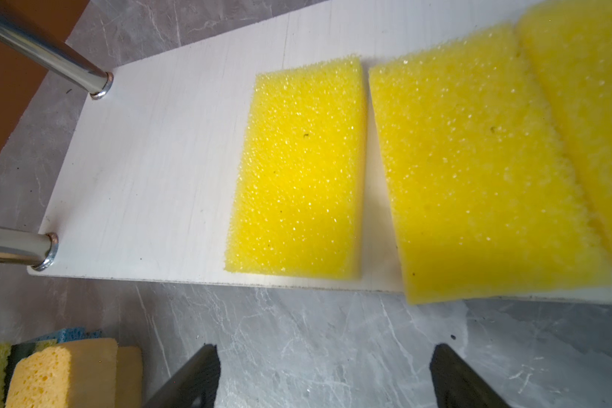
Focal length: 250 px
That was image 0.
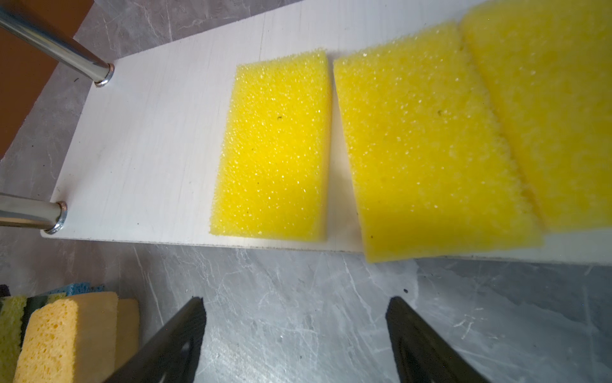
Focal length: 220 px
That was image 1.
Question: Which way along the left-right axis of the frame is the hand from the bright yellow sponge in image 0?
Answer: left

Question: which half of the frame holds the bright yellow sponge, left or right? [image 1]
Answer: right

